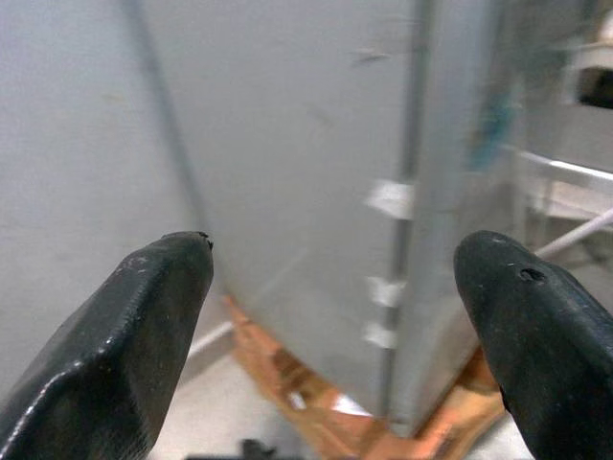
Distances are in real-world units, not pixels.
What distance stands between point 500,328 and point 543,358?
0.041 ft

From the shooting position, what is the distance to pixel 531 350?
70 millimetres

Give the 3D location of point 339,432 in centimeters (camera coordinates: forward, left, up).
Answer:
(72.7, -5.4, -38.4)

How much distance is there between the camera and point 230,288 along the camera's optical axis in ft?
2.934

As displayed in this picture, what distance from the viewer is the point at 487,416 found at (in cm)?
78.7

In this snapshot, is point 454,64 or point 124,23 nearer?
point 454,64

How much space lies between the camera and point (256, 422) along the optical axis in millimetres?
830

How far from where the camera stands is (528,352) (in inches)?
2.79

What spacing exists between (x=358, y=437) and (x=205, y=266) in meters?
0.711

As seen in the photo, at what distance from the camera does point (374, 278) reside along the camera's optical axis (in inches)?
18.77

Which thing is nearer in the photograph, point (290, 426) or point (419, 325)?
point (419, 325)

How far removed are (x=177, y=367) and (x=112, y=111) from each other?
2.030 feet

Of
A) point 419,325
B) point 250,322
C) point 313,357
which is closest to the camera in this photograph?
point 419,325

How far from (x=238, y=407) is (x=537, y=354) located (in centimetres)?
89.1

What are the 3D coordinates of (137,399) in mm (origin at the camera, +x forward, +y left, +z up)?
(62, 28, -27)

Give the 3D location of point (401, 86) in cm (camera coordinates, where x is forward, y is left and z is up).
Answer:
(32.3, -7.6, 12.0)

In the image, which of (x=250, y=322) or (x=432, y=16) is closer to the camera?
(x=432, y=16)

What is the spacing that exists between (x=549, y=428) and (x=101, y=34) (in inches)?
25.86

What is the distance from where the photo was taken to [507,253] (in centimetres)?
8.5

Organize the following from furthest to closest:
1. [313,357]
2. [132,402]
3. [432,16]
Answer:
1. [313,357]
2. [432,16]
3. [132,402]

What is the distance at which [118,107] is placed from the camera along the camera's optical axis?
0.592 m

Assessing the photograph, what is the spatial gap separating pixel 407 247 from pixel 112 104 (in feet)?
1.604

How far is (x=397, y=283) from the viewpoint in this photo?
459 millimetres
